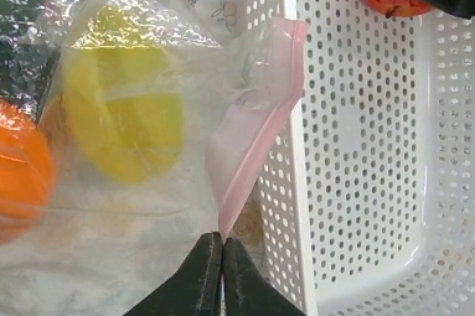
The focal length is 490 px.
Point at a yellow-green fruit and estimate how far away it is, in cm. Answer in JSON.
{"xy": [127, 128], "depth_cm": 27.6}
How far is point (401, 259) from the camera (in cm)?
47.9
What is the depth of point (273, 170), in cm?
33.5
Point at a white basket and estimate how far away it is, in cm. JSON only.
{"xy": [391, 181], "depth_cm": 45.3}
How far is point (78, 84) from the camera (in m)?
0.263
